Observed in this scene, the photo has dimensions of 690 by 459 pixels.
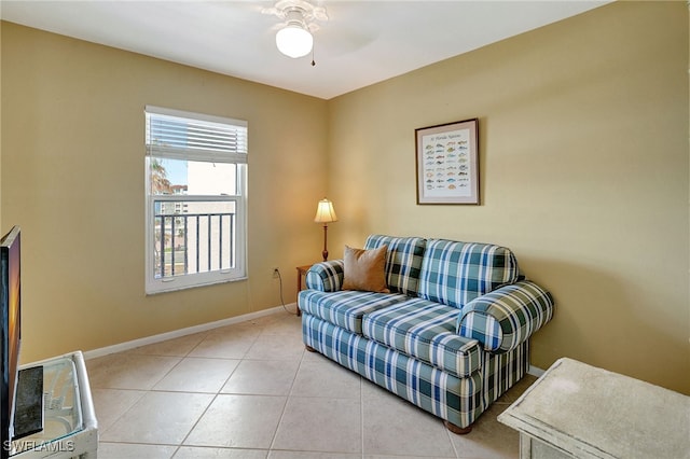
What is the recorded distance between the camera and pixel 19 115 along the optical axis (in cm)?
238

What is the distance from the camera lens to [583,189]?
224 centimetres

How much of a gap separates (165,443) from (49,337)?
1500 mm

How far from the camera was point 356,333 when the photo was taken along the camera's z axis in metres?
2.39

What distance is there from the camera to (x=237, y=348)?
2.92 metres

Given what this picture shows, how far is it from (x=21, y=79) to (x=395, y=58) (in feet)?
9.07

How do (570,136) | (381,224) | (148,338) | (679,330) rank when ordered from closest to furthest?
(679,330) → (570,136) → (148,338) → (381,224)

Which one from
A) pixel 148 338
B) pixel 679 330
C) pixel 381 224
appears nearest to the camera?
pixel 679 330

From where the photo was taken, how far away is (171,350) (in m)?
2.88

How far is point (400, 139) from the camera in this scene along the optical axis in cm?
336

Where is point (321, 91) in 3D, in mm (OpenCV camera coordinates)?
(-259, -1548, 3832)

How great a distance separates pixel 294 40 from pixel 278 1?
0.98 ft

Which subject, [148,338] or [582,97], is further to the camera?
[148,338]

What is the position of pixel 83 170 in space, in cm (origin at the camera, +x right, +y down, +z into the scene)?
(-201, -45, 263)

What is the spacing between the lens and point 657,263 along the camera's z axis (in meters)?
2.00

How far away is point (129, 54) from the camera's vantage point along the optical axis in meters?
2.80

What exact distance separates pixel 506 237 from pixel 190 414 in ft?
8.08

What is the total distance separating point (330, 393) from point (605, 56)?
2.76 meters

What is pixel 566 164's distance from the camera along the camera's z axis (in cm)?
231

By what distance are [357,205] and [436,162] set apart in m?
1.10

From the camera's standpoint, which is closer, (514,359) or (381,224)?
(514,359)

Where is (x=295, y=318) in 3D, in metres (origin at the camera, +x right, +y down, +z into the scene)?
(-0.53, 0.96, 3.70)

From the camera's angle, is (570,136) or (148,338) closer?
(570,136)
